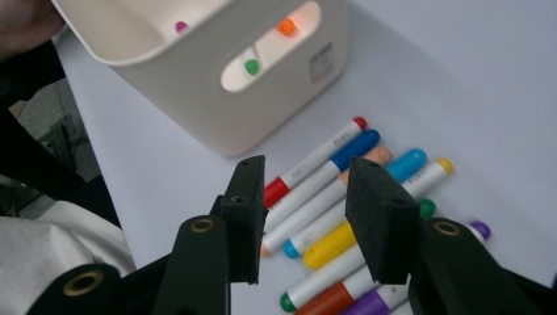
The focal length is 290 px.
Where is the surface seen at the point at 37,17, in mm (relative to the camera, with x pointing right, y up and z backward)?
(-323, 190, -381)

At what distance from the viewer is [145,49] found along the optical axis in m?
0.337

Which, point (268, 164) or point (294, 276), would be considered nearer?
point (294, 276)

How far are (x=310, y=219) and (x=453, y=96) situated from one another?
16.4 cm

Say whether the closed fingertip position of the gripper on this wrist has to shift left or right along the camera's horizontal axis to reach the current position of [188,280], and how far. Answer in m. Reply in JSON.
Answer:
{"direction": "left", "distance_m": 0.026}

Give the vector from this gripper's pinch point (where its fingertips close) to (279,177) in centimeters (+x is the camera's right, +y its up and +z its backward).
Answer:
(-0.8, -0.8, -12.8)

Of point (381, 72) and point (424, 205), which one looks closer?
point (424, 205)

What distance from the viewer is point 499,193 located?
209 mm

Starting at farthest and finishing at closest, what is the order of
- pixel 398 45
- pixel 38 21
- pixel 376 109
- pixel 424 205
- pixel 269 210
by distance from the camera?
1. pixel 38 21
2. pixel 398 45
3. pixel 376 109
4. pixel 269 210
5. pixel 424 205

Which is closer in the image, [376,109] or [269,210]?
[269,210]

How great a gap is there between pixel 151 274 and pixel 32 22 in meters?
0.481

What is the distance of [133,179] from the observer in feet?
0.965

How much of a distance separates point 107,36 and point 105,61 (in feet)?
0.455

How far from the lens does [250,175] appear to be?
8.9 cm

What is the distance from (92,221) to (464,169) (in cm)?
44.0

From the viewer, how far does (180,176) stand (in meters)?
0.282

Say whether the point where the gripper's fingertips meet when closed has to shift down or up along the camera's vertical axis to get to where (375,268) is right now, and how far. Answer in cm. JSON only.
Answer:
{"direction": "down", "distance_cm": 2.2}

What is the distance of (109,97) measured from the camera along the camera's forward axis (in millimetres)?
350

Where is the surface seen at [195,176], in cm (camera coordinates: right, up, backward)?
(-8.1, -1.7, -27.8)

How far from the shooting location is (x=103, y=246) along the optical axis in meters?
0.359

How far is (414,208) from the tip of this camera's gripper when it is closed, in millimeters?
50

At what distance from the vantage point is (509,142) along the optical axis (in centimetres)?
22.1

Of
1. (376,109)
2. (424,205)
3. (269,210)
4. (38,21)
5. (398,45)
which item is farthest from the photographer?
(38,21)

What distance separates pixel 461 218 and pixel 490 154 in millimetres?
58

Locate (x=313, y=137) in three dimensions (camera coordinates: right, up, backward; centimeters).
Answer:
(3.3, 2.0, -26.3)

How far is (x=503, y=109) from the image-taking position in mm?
231

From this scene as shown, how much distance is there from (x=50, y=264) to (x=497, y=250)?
44.7cm
